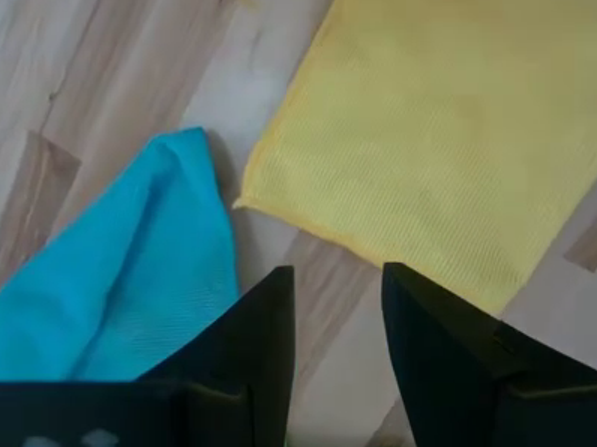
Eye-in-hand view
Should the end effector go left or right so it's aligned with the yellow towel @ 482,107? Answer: right
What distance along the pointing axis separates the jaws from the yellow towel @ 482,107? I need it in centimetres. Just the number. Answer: 13.0
